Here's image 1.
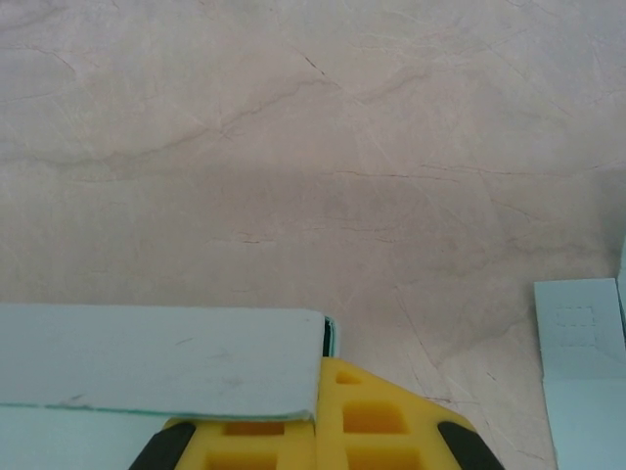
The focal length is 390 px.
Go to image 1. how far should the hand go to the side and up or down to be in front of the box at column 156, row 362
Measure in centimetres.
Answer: 3.5 cm to the left and 0.9 cm up should do it.
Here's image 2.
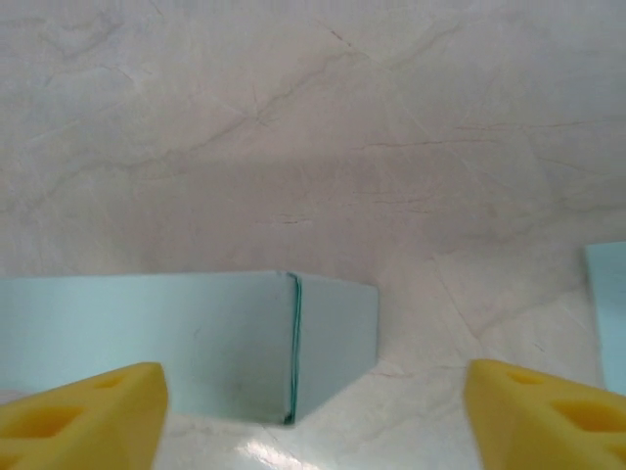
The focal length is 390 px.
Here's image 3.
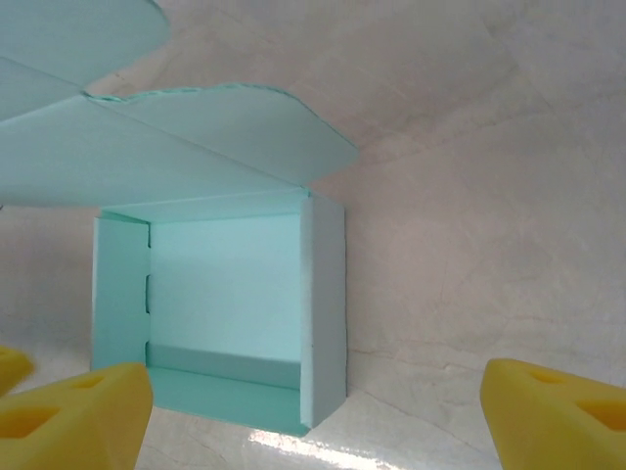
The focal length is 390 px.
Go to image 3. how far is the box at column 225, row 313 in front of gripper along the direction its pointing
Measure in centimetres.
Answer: Approximately 12.3 cm.
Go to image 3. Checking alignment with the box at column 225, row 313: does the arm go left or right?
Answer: The answer is left.
